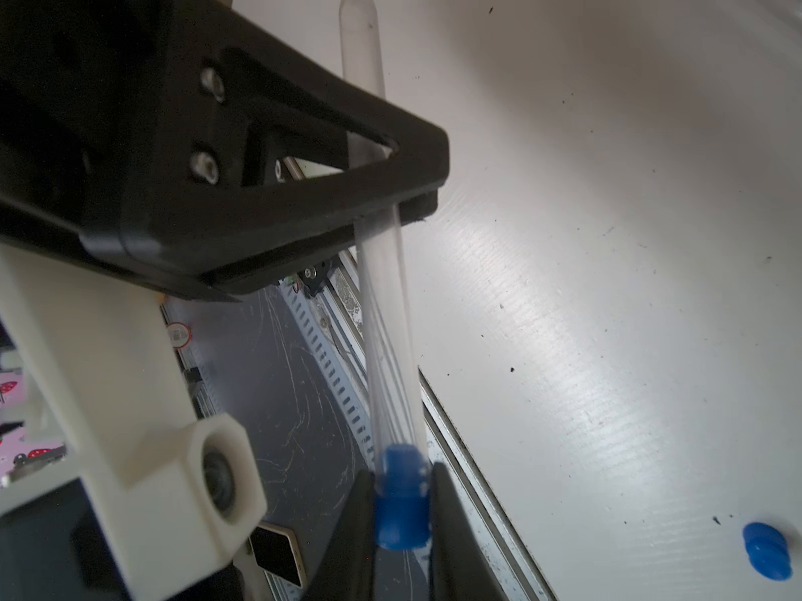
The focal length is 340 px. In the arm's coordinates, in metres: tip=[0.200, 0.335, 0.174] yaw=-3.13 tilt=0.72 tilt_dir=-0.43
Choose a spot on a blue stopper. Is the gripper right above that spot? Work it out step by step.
Blue stopper: at (401, 512)
Going straight down, the gripper lands at: (552, 341)
Error right in the picture ~ 0.010 m, ignoring height (the point only appears left of the landing spot because of the viewpoint)
Error up in the picture ~ 0.005 m, ignoring height (the point only appears below the landing spot because of the viewpoint)
Picture right, in the arm's axes = (cos(yaw), sin(yaw)) = (cos(-3.13), sin(-3.13)) = (-1.000, -0.012)
Picture up, in the arm's axes = (-sin(yaw), cos(yaw)) = (0.012, -1.000)
Move = error right * picture right + error up * picture up = 0.010 * (-1.000, -0.012) + 0.005 * (0.012, -1.000) = (-0.010, -0.005) m
Target = tip + move = (0.200, 0.335) + (-0.010, -0.005) = (0.190, 0.330) m
Distance to move = sqrt((-0.010)**2 + (-0.005)**2) = 0.011 m
Lined up (within 0.02 m)? 0.011 < 0.02, so yes
